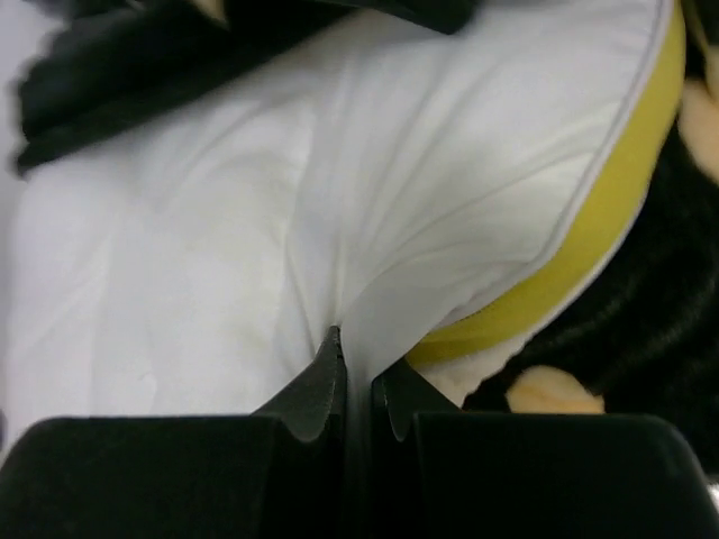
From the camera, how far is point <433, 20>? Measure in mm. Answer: Approximately 144 millimeters.
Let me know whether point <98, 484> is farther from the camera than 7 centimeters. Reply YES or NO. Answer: NO
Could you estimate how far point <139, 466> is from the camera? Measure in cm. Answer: 3.1 centimeters.
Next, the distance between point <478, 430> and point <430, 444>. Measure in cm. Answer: Just about 0.4 centimeters.
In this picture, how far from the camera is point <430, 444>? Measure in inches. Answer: Its depth is about 1.3 inches.
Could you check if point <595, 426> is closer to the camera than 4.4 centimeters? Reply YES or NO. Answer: YES
